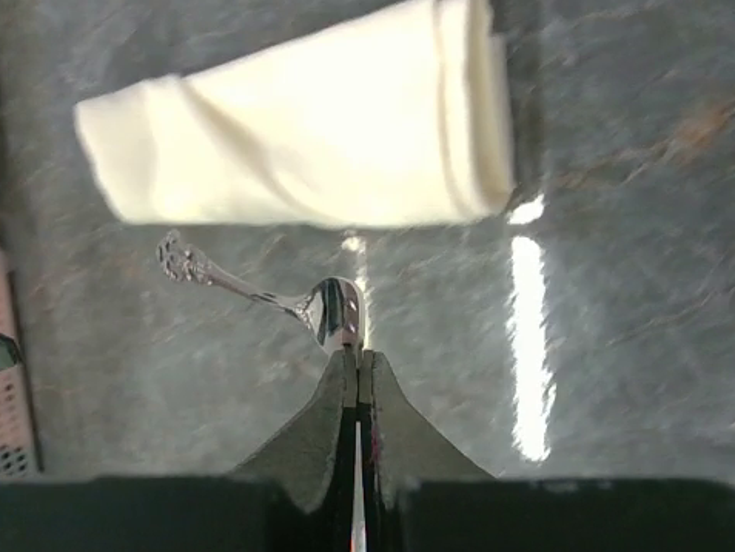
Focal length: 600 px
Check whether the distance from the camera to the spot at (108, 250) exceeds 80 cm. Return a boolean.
False
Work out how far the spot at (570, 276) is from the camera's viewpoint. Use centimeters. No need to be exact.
24
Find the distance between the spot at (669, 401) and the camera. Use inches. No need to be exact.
9
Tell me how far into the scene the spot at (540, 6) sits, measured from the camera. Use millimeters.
225
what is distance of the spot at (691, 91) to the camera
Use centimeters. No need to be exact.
20
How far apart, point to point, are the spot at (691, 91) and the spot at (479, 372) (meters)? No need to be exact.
0.14
